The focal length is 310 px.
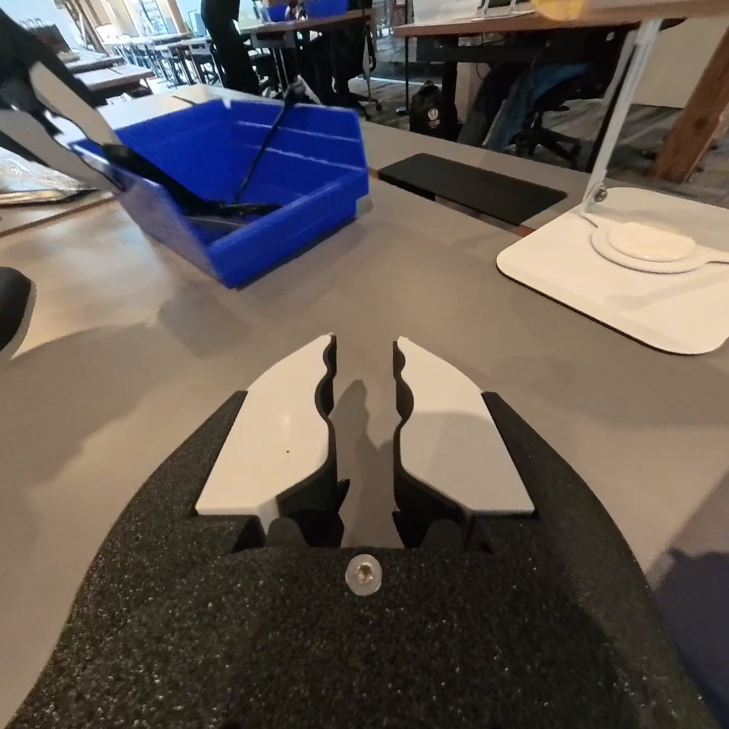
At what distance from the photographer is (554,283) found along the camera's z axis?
10.15 inches

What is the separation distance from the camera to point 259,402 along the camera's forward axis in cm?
8.9

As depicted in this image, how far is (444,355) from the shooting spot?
0.742 ft

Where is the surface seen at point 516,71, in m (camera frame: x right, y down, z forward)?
(0.786, -1.510, 1.576)

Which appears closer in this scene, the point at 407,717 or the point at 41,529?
the point at 407,717

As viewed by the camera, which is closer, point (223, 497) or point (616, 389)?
point (223, 497)

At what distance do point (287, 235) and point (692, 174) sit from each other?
8.578 feet

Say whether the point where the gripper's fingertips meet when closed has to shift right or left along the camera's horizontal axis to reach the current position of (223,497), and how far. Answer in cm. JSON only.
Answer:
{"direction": "left", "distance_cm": 3.0}

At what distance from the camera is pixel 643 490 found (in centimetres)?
15.6

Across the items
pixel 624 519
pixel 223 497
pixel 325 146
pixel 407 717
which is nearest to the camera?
pixel 407 717

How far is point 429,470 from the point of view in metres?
0.069

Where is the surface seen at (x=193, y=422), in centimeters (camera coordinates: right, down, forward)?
(-11.9, 4.0, 21.3)

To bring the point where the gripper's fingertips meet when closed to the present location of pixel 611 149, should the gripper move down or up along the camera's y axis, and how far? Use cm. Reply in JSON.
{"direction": "up", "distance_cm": 18.7}

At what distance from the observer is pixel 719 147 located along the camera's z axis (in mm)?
1942

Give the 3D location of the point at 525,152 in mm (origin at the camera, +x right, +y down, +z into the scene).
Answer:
(1032, -1360, 1958)

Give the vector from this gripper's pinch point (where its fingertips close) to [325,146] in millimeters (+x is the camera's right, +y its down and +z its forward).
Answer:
(-45, -244, 215)

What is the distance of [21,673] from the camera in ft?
0.448

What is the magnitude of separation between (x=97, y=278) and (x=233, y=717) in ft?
1.501

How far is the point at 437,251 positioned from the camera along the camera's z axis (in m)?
0.314

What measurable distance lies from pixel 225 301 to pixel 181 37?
694.6cm

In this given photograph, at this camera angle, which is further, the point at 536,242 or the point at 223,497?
the point at 536,242

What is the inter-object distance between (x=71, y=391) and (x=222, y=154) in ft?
1.335

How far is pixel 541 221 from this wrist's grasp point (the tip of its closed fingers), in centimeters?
30.1

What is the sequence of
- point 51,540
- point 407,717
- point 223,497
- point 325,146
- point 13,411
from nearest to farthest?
point 407,717 → point 223,497 → point 51,540 → point 13,411 → point 325,146

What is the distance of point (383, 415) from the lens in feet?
0.658

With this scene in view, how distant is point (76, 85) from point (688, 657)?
0.550 m

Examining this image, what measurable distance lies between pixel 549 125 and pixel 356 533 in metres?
3.499
